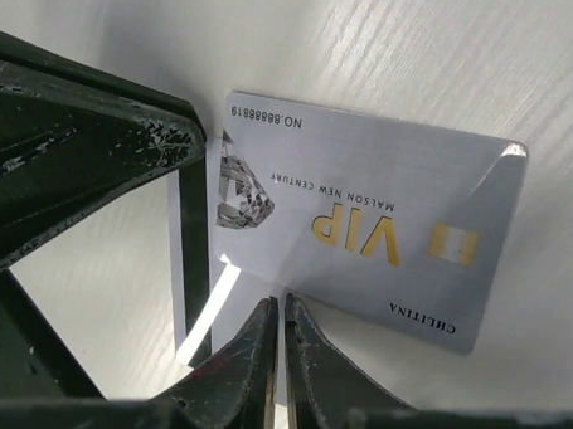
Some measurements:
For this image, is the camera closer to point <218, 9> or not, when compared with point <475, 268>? no
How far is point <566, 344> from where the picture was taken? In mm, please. 107 mm
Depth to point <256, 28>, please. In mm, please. 140 mm
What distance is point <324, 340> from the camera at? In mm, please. 107 mm
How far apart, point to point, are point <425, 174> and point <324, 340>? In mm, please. 47 mm
